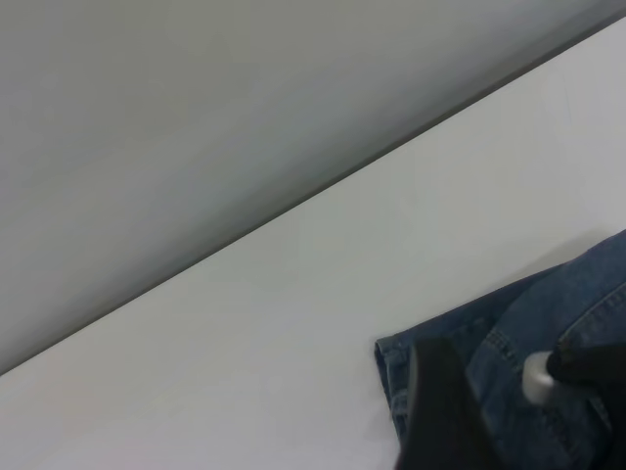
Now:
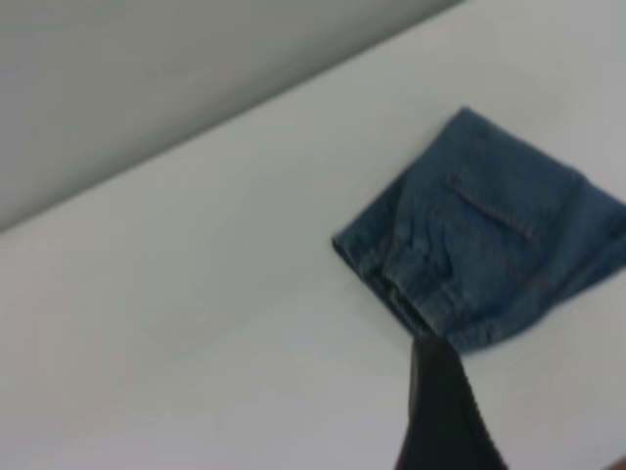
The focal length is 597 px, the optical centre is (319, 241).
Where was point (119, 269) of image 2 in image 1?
out of view
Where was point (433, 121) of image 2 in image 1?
[519, 258]
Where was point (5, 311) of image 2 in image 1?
out of view
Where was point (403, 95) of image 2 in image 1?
[468, 212]
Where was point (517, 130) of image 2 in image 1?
out of view
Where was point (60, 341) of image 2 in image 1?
out of view
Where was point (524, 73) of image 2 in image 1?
out of view
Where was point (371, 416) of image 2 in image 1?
out of view
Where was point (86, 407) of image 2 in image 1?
out of view
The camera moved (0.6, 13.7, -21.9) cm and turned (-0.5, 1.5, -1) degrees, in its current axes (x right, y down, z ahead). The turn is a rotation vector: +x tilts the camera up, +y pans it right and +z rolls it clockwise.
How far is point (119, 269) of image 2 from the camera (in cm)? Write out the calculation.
Match in image 1: out of view, so can't triangulate
Depth by eye ≈ 62.9 cm
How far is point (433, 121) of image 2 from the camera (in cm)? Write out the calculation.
Match in image 1: (519, 258)
Lens distortion: small
Corrected for the turn = (519, 258) rotated by (0.5, -1.5, 1) degrees = (501, 256)
Parallax in y = 256 - 121 = 135 px
Pixels from centre = 256 - 241 = 15 px
Depth = (focal length · move down - pixels from centre · move ahead) / parallax = (597 · 13.7 - 15 · (-21.9)) / 135 = (8178.9 - (-328.5)) / 135 = 8507.4 / 135 = 63.0 cm
